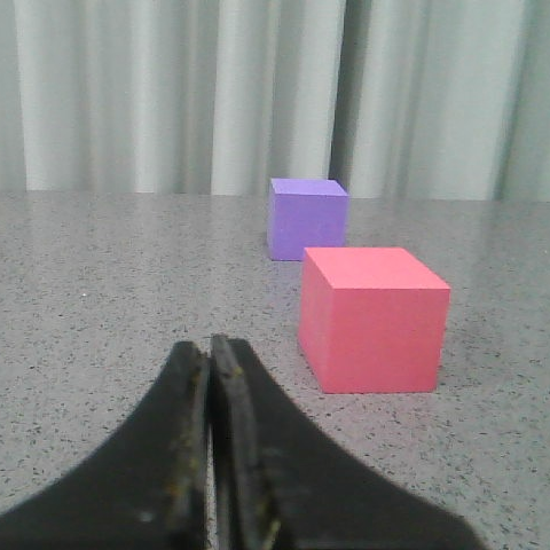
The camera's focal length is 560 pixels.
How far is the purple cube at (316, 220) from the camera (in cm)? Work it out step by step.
Real span ≈ 6.5 cm
Endpoints: (268, 219), (346, 221)
Span in the image = √((346 - 268)² + (221 - 219)²) = 78 px
Distance = focal length × real span / span in the image = 560 × 6.5 / 78 = 46.7 cm
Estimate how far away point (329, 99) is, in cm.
67.6
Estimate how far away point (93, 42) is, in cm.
68.2
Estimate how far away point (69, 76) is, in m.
0.683
